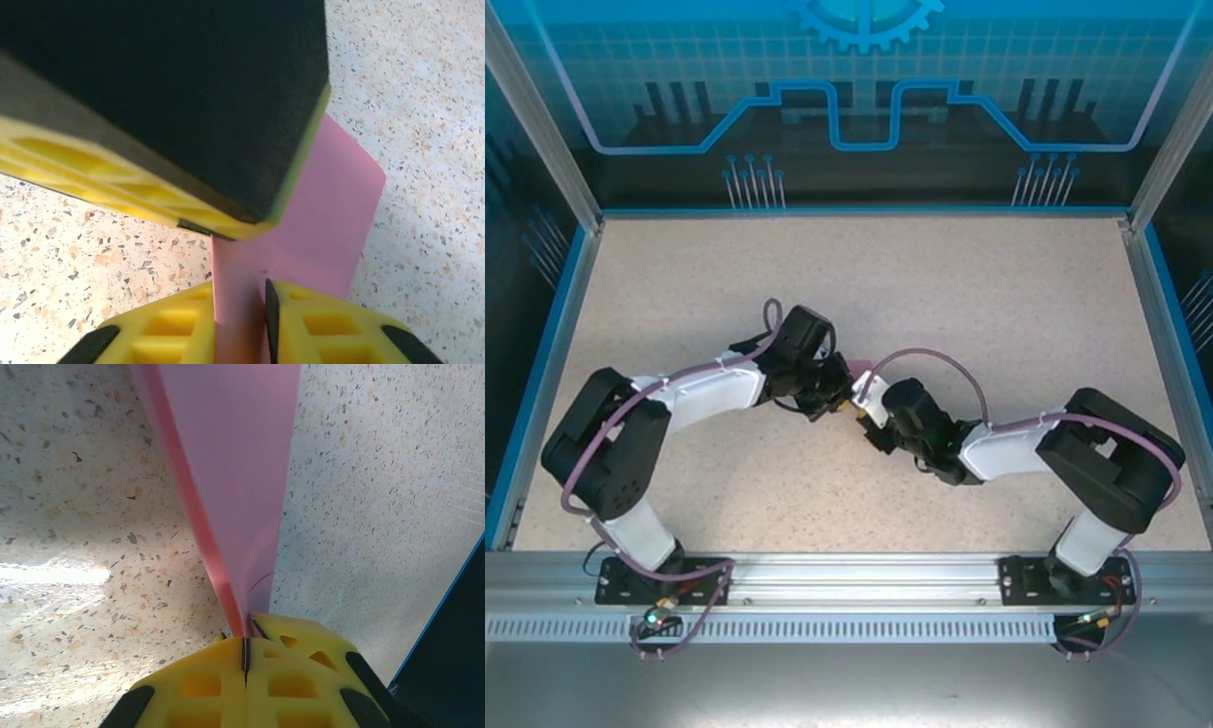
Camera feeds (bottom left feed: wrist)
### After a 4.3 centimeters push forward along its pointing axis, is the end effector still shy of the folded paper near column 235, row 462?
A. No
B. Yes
B. Yes

